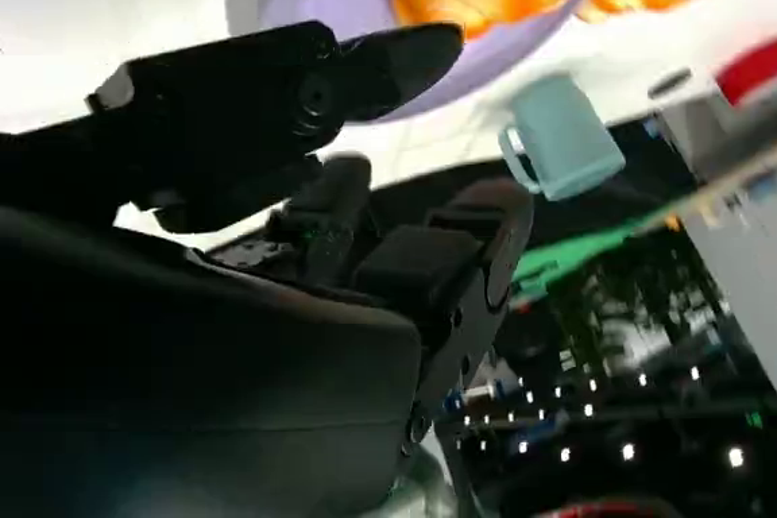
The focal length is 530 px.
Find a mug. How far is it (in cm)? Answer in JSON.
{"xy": [571, 150], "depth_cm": 45.3}
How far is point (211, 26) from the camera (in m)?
0.250
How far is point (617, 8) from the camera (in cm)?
33.3
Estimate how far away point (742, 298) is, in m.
2.393
